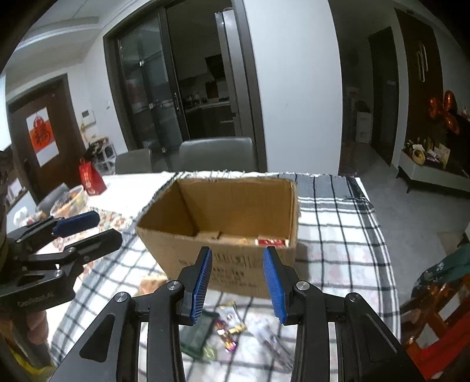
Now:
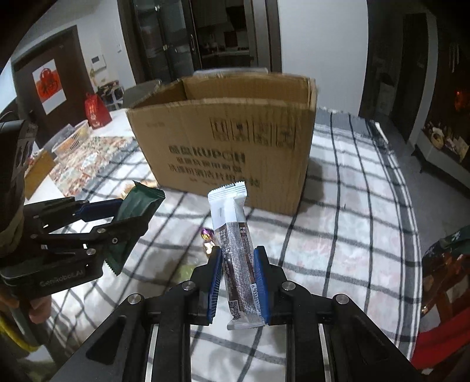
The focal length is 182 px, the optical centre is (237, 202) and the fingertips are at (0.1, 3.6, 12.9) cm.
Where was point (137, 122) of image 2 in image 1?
[147, 239]
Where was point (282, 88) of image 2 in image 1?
[270, 191]
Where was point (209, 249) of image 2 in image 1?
[222, 335]
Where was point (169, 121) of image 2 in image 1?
[178, 247]
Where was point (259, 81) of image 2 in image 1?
[248, 185]
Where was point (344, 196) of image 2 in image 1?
[327, 273]
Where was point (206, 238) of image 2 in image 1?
[219, 326]
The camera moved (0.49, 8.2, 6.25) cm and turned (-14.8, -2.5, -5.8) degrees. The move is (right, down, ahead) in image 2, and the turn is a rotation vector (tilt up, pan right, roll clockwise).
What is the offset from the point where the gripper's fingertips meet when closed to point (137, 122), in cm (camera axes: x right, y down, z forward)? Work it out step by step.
Match in image 1: (147, 239)
Lens distortion: too large to triangulate
Estimated depth: about 19.4 cm
Right of the camera: about -13.2 cm
Down from the camera: about -10.5 cm
Offset = (right, down, depth) - fingertips = (-13.2, -10.5, 19.4) - (0.1, 3.6, 12.9) = (-13.3, -14.1, 6.5) cm
Between the fingers? no
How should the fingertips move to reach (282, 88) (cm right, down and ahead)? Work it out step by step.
Match in image 1: (270, 191)
Lens distortion: too large to triangulate
Estimated depth: about 23.2 cm
Right of the camera: about 6.9 cm
Down from the camera: about -17.5 cm
Offset = (right, down, depth) - fingertips = (6.9, -17.5, 23.2) - (0.1, 3.6, 12.9) = (6.8, -21.1, 10.3) cm
Between the fingers? no
